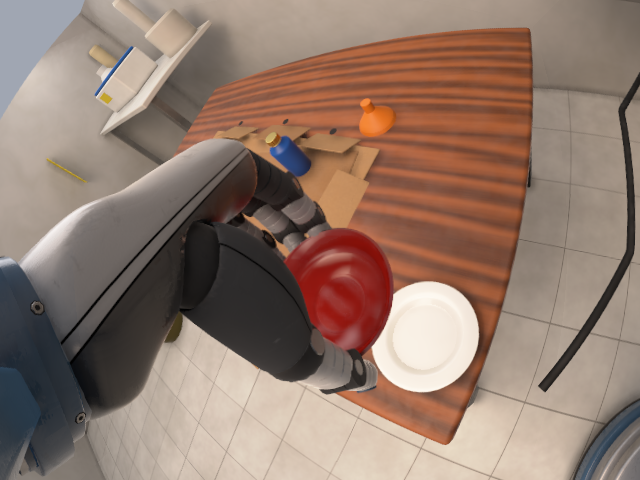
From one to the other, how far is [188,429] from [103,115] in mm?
2721

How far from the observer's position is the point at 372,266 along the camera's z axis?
235mm

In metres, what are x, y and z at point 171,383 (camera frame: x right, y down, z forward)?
(-1.045, 1.010, 1.889)

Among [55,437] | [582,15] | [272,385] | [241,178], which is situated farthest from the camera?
[272,385]

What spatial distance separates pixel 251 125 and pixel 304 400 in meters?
1.199

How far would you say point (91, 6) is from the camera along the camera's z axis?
66.19 inches

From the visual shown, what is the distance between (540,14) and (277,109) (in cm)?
123.4

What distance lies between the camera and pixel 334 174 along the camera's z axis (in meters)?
0.688

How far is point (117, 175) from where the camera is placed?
2.534 metres

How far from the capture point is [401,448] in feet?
3.324

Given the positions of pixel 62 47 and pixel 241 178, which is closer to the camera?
pixel 241 178

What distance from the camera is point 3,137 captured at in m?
1.586

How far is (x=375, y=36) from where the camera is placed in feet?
4.817

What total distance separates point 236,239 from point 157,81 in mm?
1830

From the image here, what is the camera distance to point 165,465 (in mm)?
1618

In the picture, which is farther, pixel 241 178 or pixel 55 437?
pixel 241 178

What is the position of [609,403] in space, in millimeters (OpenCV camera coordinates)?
(1001, 566, 651)

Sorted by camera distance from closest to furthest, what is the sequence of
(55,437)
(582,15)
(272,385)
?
(55,437) → (582,15) → (272,385)

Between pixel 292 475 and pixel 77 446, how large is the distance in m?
2.862

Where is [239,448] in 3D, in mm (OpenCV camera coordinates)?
(-431, 1116, 1392)

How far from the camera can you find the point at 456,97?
0.623 m

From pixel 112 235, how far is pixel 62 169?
9.917 feet

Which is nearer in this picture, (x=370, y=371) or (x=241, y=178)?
(x=241, y=178)
